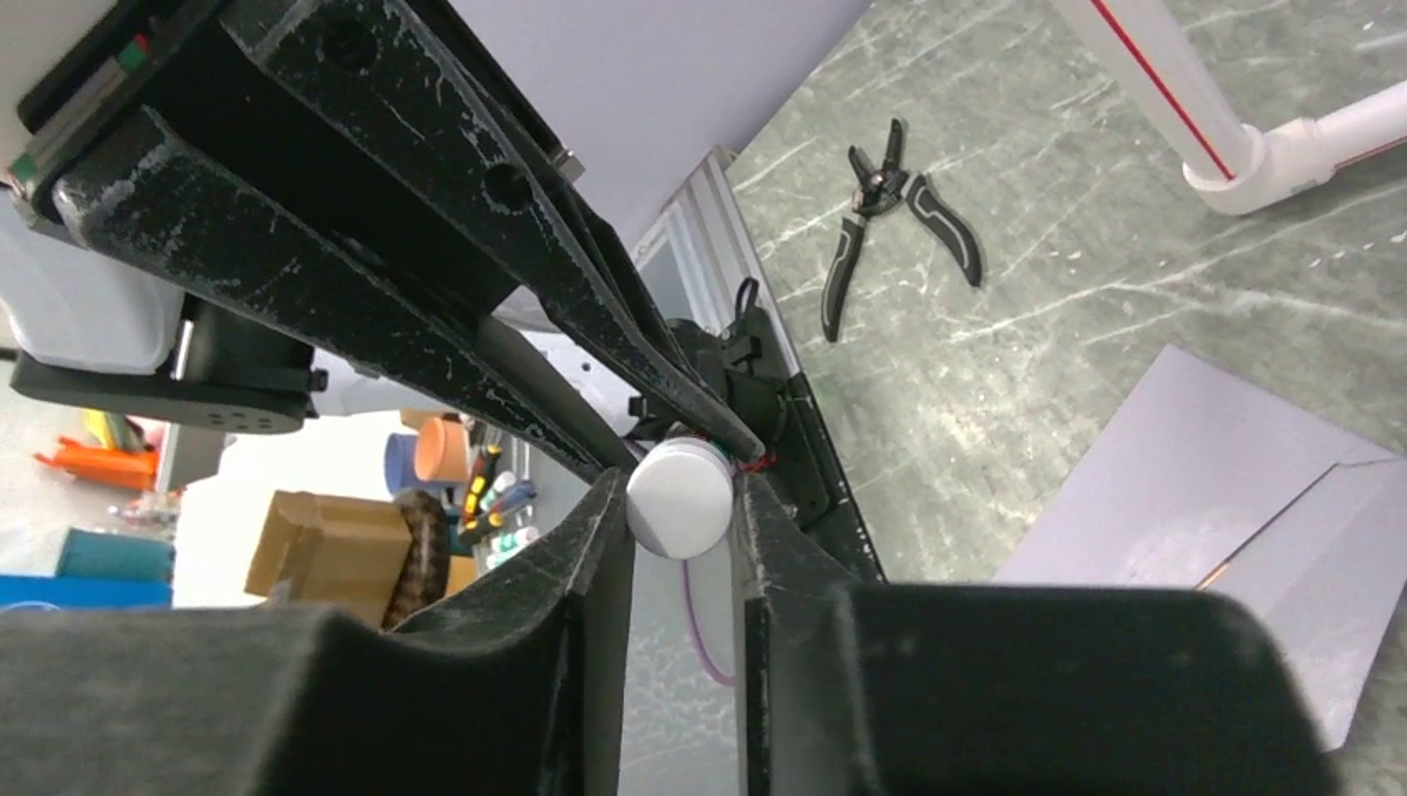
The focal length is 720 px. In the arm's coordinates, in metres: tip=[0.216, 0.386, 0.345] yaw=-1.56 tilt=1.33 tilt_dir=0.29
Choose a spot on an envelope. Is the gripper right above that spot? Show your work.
Envelope: at (1228, 498)
Where the gripper would land: (1201, 576)
Gap right in the image ≈ 0.020 m
Gap up in the image ≈ 0.036 m
Image right, in the arm's axes = (cos(yaw), sin(yaw)) = (cos(-1.56), sin(-1.56)) = (0.011, -1.000)
Image up, in the arm's axes = (-sin(yaw), cos(yaw)) = (1.000, 0.011)
Move = gap right · image right + gap up · image up = 0.020 · (0.011, -1.000) + 0.036 · (1.000, 0.011) = (0.036, -0.020) m
Goal = tip + move = (0.216, 0.386) + (0.036, -0.020) = (0.252, 0.366) m
Length of the move = √(0.036² + (-0.020)²) = 0.041 m
Lined up (within 0.02 m)? 0.041 ≥ 0.02, so no
